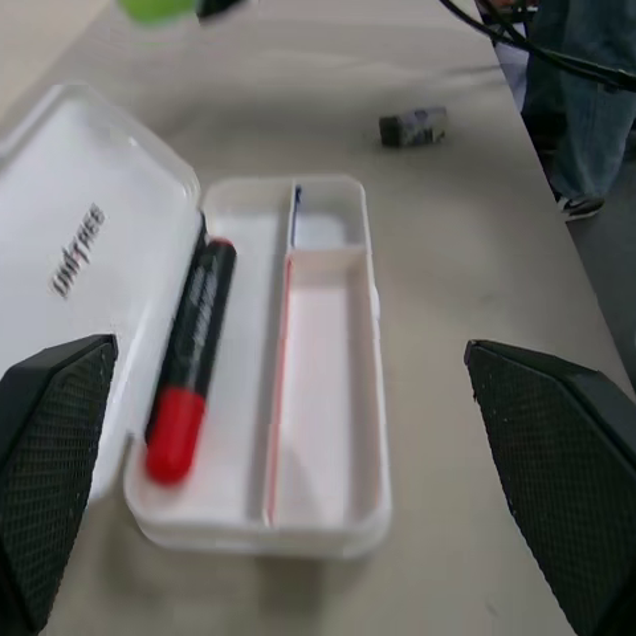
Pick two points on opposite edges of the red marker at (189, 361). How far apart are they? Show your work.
Real span: about 1.6 cm
Edge pixels: (168, 357), (212, 366)
Apparent span = sqrt((212 - 168)^2 + (366 - 357)^2) = 45 px
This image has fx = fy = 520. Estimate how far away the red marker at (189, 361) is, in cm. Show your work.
Distance = focal length * real span / apparent span = 520 * 1.6 / 45 = 18.5 cm
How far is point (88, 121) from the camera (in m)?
0.224
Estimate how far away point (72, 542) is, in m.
0.078
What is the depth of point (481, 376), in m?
0.099
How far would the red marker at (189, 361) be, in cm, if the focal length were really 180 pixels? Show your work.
Distance = focal length * real span / apparent span = 180 * 1.6 / 45 = 6.4 cm
